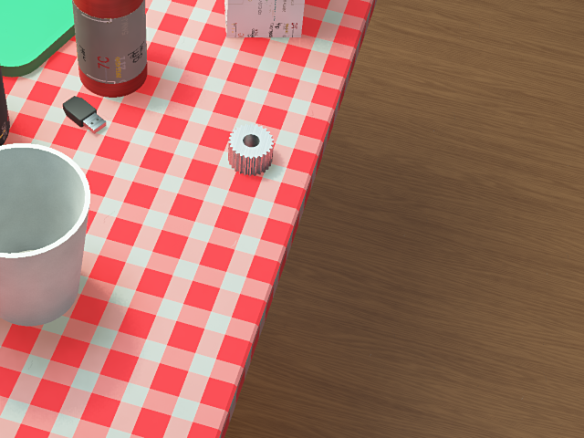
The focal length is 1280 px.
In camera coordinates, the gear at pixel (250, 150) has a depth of 888 millimeters.
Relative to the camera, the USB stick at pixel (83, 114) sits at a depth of 912 millimeters.
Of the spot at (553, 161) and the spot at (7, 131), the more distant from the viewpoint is the spot at (553, 161).
